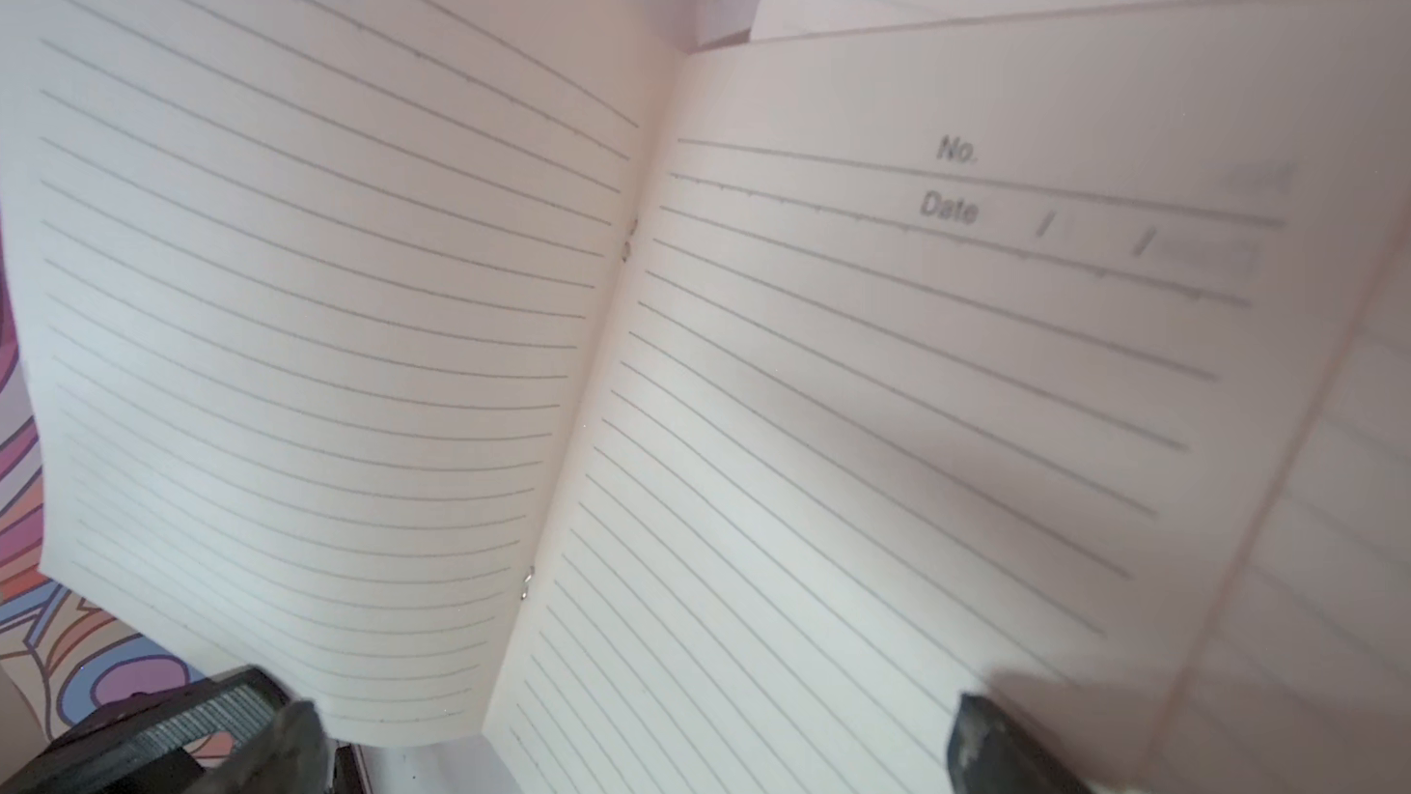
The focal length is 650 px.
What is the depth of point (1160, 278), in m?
0.084
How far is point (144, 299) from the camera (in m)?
0.146
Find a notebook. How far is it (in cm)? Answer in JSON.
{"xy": [639, 406], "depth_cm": 16.9}
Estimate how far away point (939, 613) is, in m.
0.104
